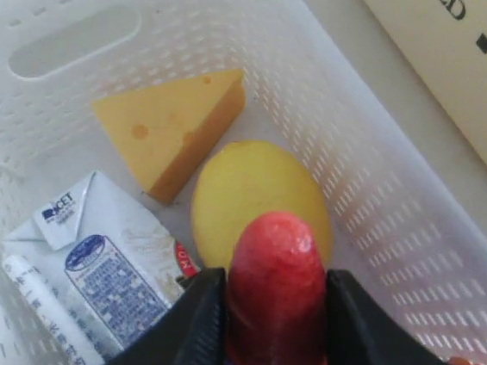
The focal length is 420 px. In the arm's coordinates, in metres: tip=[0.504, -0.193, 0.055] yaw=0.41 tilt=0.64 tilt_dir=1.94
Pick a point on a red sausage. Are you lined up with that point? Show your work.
Red sausage: at (277, 300)
Where the gripper would land if it went straight down: (280, 300)
Gap right in the image ≈ -0.002 m
Gap up in the image ≈ 0.000 m
Image right, in the arm's axes = (cos(yaw), sin(yaw)) = (cos(0.41), sin(0.41)) = (0.917, 0.399)
Image up, in the arm's axes = (-sin(yaw), cos(yaw)) = (-0.399, 0.917)
Move = gap right * image right + gap up * image up = -0.002 * (0.917, 0.399) + 0.000 * (-0.399, 0.917) = (-0.002, -0.001) m
Target = tip + move = (0.504, -0.193) + (-0.002, -0.001) = (0.502, -0.194) m
Length of the move = sqrt((-0.002)^2 + (-0.001)^2) = 0.002 m
Lined up (within 0.02 m)? 0.002 < 0.02, so yes
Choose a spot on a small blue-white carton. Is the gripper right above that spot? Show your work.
Small blue-white carton: at (95, 266)
Where the gripper would land if it went straight down: (280, 300)
Gap right in the image ≈ -0.063 m
Gap up in the image ≈ 0.012 m
Image right, in the arm's axes = (cos(yaw), sin(yaw)) = (cos(0.41), sin(0.41)) = (0.917, 0.399)
Image up, in the arm's axes = (-sin(yaw), cos(yaw)) = (-0.399, 0.917)
Move = gap right * image right + gap up * image up = -0.063 * (0.917, 0.399) + 0.012 * (-0.399, 0.917) = (-0.063, -0.014) m
Target = tip + move = (0.504, -0.193) + (-0.063, -0.014) = (0.441, -0.207) m
Length of the move = sqrt((-0.063)^2 + (-0.014)^2) = 0.065 m
Lined up (within 0.02 m)? 0.065 >= 0.02, so no
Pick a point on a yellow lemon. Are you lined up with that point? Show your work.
Yellow lemon: at (259, 202)
Where the gripper would land if it went straight down: (280, 300)
Gap right in the image ≈ -0.006 m
Gap up in the image ≈ 0.035 m
Image right, in the arm's axes = (cos(yaw), sin(yaw)) = (cos(0.41), sin(0.41)) = (0.917, 0.399)
Image up, in the arm's axes = (-sin(yaw), cos(yaw)) = (-0.399, 0.917)
Move = gap right * image right + gap up * image up = -0.006 * (0.917, 0.399) + 0.035 * (-0.399, 0.917) = (-0.019, 0.030) m
Target = tip + move = (0.504, -0.193) + (-0.019, 0.030) = (0.485, -0.163) m
Length of the move = sqrt((-0.019)^2 + 0.030^2) = 0.036 m
Lined up (within 0.02 m)? 0.036 >= 0.02, so no
